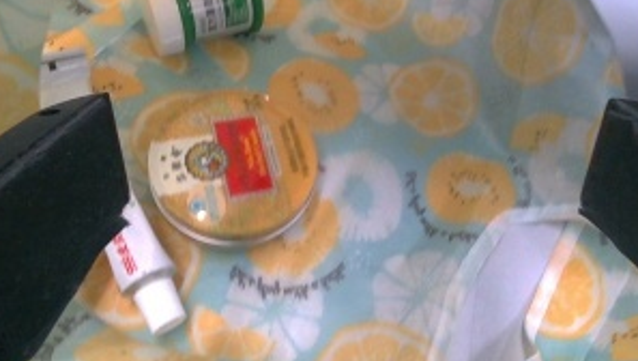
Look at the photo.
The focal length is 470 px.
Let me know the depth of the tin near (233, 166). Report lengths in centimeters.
19 cm.
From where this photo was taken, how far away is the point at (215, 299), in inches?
7 in.
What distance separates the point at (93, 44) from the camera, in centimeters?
23 cm.
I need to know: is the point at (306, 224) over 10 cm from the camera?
Yes.
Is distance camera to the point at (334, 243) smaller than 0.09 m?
No.
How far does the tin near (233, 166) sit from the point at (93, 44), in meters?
0.11 m.
